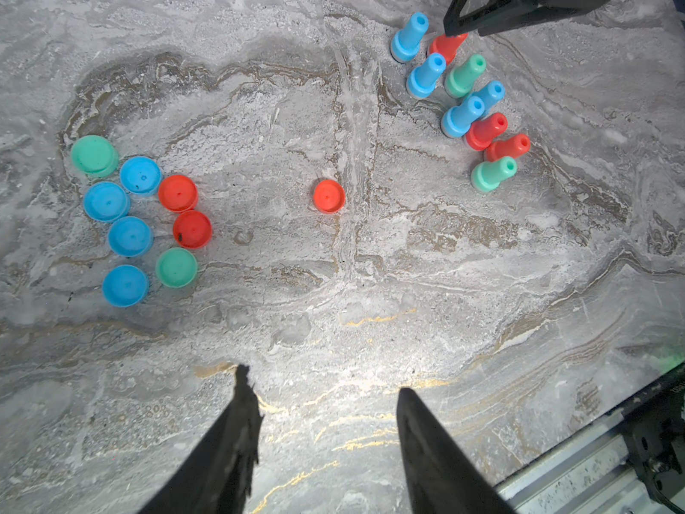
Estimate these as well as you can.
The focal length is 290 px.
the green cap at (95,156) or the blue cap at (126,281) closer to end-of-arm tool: The blue cap
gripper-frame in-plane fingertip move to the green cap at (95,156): Left by 16 cm, then up by 5 cm
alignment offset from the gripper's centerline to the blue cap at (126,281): Left by 14 cm, then down by 2 cm
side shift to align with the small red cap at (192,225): Left by 10 cm
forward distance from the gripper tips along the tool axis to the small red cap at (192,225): 13 cm
